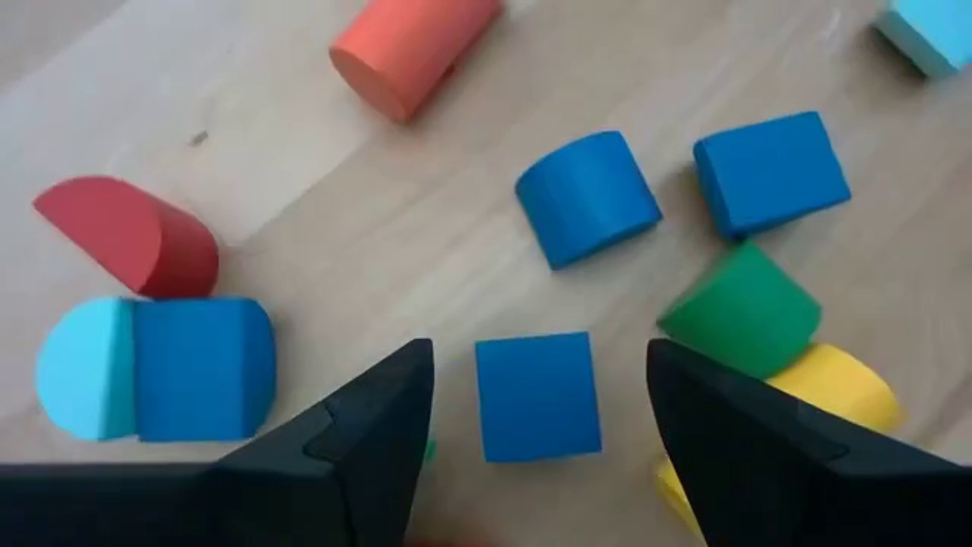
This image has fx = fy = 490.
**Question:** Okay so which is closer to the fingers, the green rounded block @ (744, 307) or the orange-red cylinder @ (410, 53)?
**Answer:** It would be the green rounded block.

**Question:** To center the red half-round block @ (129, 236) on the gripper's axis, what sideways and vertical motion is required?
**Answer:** Move the gripper 4 inches to the left and 1 inch up.

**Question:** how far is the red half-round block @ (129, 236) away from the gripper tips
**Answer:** Distance is 4 inches.

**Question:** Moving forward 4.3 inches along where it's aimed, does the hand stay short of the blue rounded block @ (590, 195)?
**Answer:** nope

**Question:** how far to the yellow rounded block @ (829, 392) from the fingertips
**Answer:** Something like 3 inches.

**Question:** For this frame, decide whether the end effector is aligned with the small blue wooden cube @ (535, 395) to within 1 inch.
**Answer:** yep

